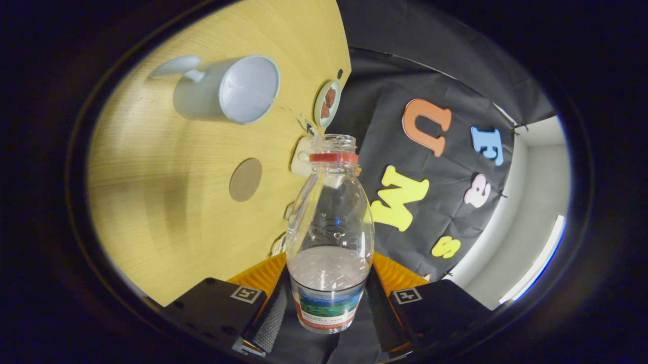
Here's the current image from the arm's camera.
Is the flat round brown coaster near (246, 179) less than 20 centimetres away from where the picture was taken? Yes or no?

no

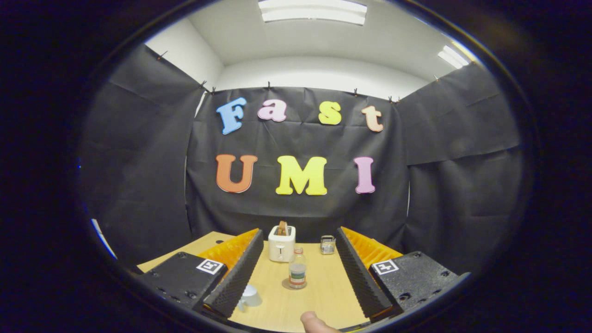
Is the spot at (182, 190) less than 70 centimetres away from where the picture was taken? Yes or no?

no

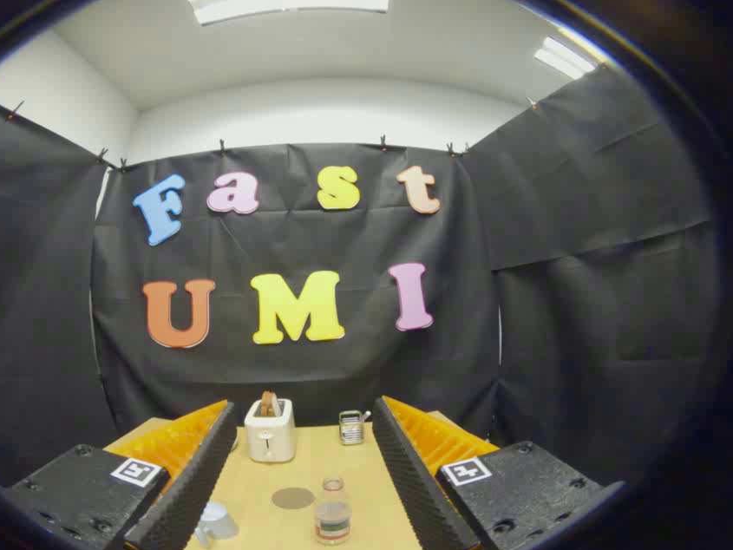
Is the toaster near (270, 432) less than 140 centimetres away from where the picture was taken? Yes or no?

yes

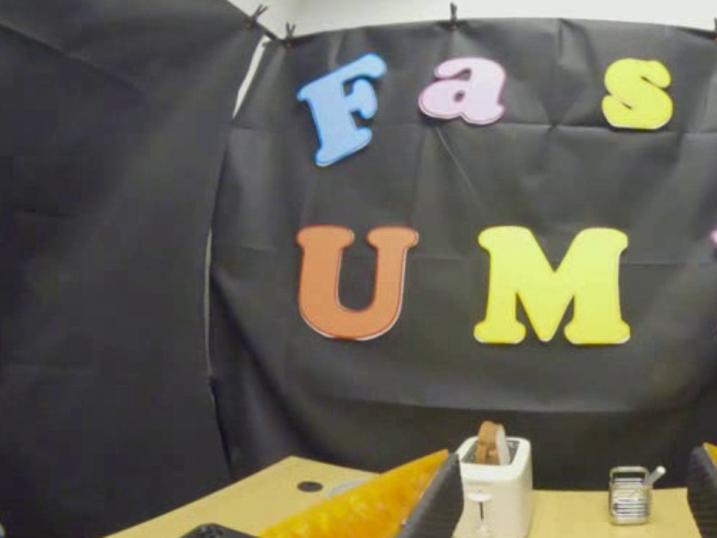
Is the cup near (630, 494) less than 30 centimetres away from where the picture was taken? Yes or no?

no

